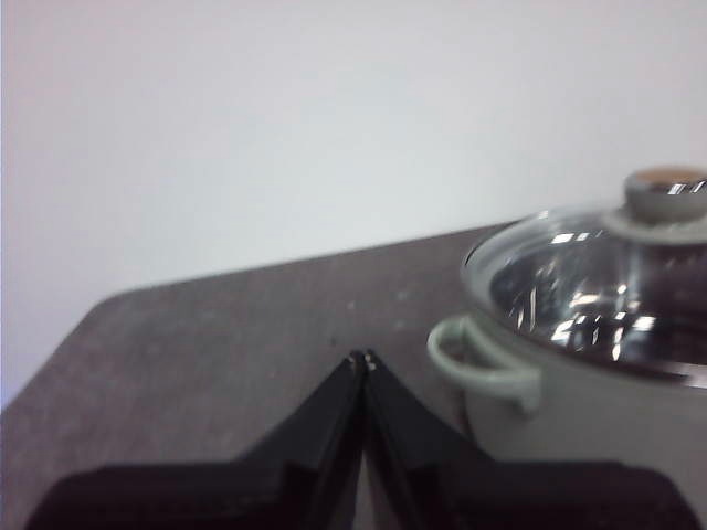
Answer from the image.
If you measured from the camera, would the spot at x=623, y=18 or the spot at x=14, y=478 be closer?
the spot at x=14, y=478

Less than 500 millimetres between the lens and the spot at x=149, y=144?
no

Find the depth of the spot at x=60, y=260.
approximately 767 millimetres

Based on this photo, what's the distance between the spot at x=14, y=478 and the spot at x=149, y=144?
approximately 472 millimetres

